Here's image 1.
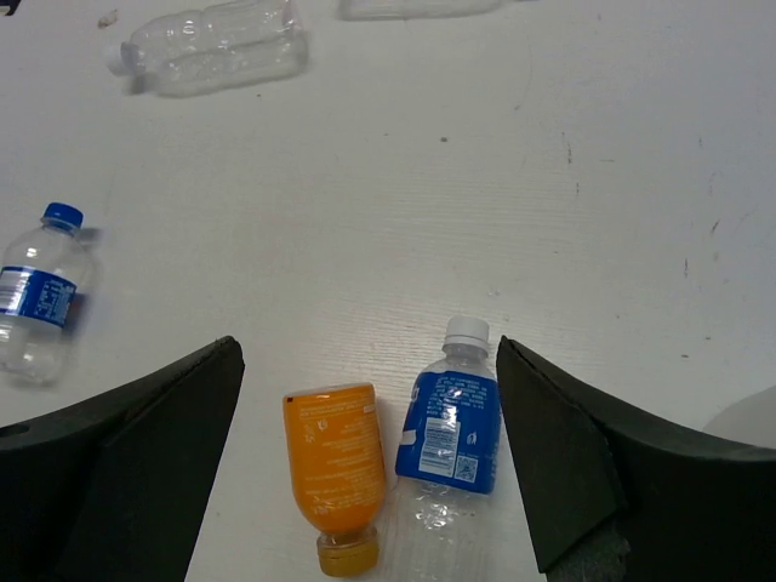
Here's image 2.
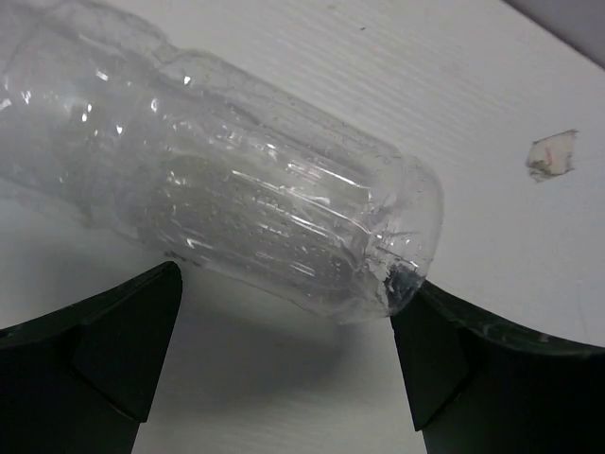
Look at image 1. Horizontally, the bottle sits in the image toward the left.
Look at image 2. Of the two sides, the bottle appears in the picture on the left.
